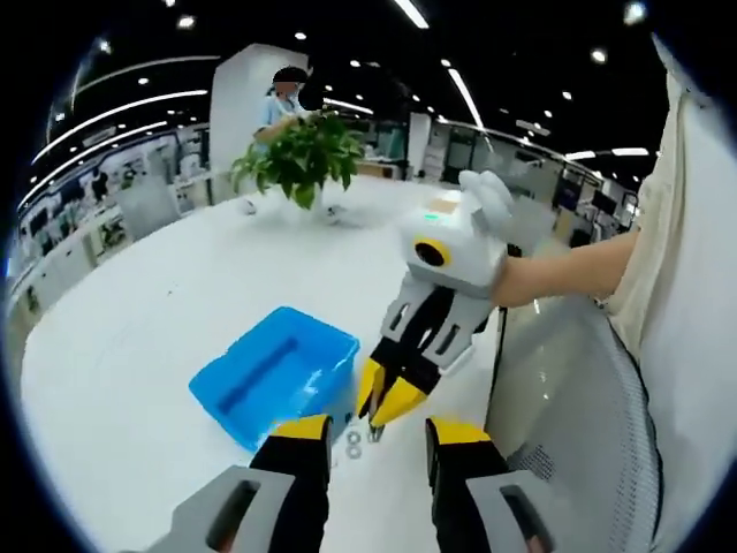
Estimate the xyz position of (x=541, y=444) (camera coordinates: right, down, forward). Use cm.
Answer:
(18.6, 16.8, 20.1)

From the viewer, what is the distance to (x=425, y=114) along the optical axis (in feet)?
13.42

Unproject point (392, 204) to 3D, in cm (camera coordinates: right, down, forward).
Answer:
(4.2, -41.0, 99.1)

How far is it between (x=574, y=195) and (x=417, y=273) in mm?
5060

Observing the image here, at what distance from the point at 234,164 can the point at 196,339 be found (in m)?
0.55

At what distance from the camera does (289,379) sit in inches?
10.60

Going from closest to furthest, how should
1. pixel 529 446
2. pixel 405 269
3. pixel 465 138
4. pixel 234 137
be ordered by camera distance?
1. pixel 529 446
2. pixel 405 269
3. pixel 234 137
4. pixel 465 138

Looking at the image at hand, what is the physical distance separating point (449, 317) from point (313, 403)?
0.15 meters

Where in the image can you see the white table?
[138,346]

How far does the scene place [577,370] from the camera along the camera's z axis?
209mm

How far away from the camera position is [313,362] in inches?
11.68

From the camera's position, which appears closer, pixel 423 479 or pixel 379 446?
pixel 423 479

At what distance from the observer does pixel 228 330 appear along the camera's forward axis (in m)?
0.32

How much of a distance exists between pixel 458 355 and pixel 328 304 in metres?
0.28

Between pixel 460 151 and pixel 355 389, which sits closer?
pixel 355 389

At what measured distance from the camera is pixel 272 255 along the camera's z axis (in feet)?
1.71

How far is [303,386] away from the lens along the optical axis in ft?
0.87

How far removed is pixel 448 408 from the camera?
26.6 centimetres
